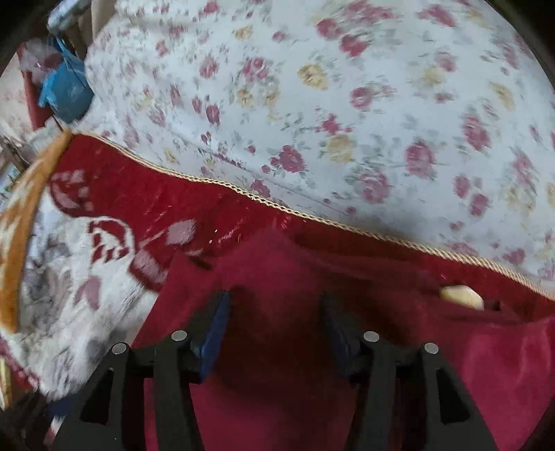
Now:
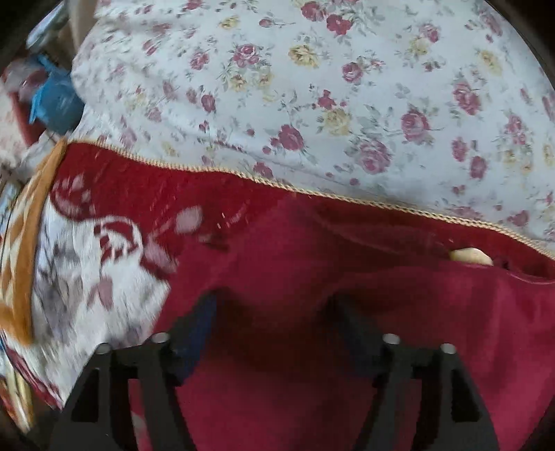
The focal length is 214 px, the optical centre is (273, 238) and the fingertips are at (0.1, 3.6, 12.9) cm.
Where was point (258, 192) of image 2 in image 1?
[253, 211]
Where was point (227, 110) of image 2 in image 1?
[230, 124]
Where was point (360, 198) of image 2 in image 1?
[356, 227]
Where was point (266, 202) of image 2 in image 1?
[260, 222]
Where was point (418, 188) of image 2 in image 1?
[415, 222]
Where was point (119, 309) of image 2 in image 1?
[104, 312]
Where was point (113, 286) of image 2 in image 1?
[100, 287]
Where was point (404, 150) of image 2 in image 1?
[405, 182]
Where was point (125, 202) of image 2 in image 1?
[121, 203]
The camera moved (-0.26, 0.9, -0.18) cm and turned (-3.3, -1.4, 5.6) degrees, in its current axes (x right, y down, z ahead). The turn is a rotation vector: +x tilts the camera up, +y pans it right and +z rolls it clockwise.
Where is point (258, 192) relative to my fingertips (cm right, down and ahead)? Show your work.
Same point in image 1: (253, 211)
Lens distortion: small
Without the rotation = (253, 211) rotated by (3.3, 1.4, -5.6) degrees = (255, 200)
Shift in y = 200 − 192 = 8 px, too small to triangulate
Estimated depth ≈ 21.6 cm
Right of the camera ≈ -1.6 cm
Down from the camera ≈ -4.8 cm
Offset = (right, down, depth) − fingertips = (-1.6, -4.8, 21.6) − (0.1, 3.6, 12.9) = (-1.7, -8.4, 8.7) cm
Between the fingers? no
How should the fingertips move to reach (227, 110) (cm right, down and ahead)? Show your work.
Same point in image 1: (230, 124)
Lens distortion: too large to triangulate
Estimated depth ≈ 18.4 cm
Right of the camera ≈ -4.7 cm
Down from the camera ≈ -13.0 cm
Offset = (right, down, depth) − fingertips = (-4.7, -13.0, 18.4) − (0.1, 3.6, 12.9) = (-4.8, -16.6, 5.5) cm
Between the fingers? no
